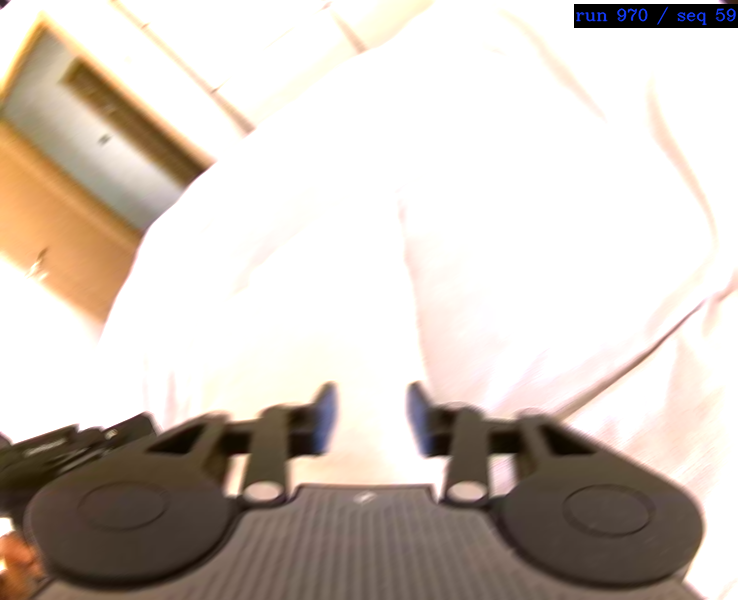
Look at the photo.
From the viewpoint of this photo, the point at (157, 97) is 128.7 cm away.
